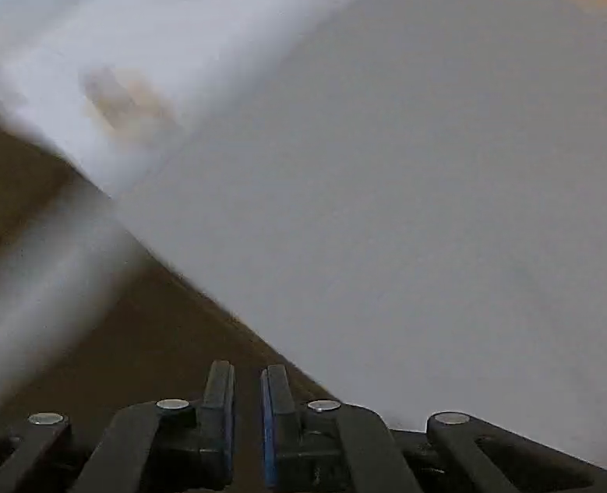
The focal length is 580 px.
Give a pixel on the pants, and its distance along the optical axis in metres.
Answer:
(474, 213), 0.299 metres

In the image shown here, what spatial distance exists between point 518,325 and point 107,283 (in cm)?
21.8

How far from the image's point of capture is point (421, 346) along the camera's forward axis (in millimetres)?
261

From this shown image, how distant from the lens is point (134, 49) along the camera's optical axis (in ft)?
1.506

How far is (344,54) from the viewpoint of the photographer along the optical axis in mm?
400

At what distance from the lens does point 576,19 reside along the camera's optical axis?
1.249 ft

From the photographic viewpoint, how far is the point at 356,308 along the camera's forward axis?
0.279 metres

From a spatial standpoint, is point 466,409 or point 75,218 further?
point 75,218

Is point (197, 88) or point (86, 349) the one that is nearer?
point (86, 349)

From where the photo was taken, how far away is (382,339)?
0.872 ft

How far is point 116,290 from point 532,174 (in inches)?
9.44

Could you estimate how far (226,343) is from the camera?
10.88 inches

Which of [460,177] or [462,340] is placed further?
[460,177]

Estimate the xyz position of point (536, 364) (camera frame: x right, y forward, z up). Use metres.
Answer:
(0.105, 0.244, -0.053)

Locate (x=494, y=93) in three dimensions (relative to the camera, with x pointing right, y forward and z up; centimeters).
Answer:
(12.3, 35.0, 9.6)

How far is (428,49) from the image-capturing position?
15.26 inches

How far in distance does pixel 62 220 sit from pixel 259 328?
16.0 cm

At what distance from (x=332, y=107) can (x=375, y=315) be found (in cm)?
15.3
